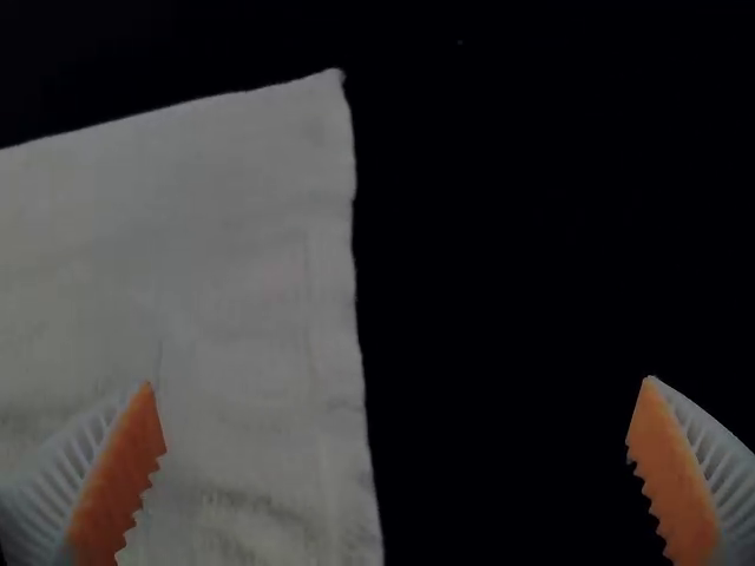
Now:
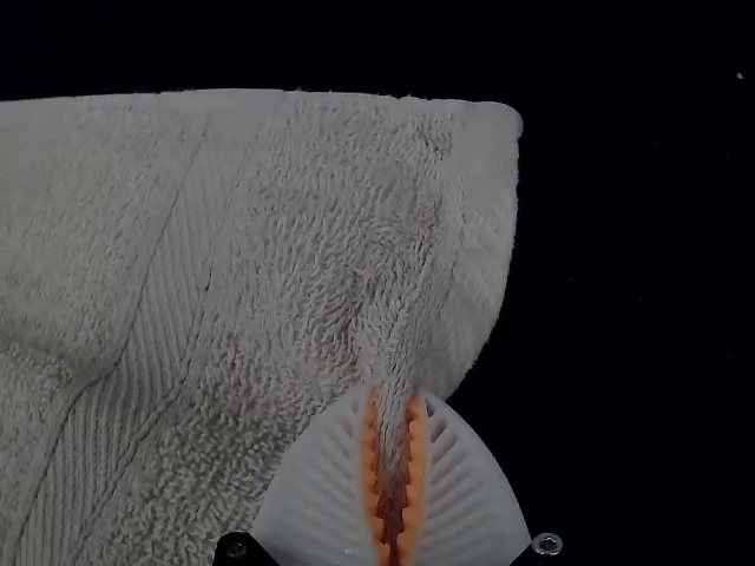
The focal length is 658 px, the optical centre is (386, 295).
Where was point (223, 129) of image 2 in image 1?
[210, 113]
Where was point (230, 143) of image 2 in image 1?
[215, 118]
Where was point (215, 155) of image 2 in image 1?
[209, 124]
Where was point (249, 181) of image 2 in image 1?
[228, 132]
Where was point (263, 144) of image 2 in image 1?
[231, 115]
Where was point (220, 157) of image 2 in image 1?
[211, 125]
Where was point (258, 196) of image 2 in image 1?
[234, 137]
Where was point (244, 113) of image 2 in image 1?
[219, 104]
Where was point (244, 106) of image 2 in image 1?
[218, 101]
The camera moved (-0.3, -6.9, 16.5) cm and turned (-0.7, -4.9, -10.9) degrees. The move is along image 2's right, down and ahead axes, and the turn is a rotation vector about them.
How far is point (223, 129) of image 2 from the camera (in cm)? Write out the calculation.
Same point in image 1: (210, 113)
Lens distortion: too large to triangulate
Depth by eye ≈ 15.7 cm
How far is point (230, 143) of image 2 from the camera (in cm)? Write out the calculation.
Same point in image 1: (215, 118)
Lens distortion: too large to triangulate
Depth by eye ≈ 15.4 cm
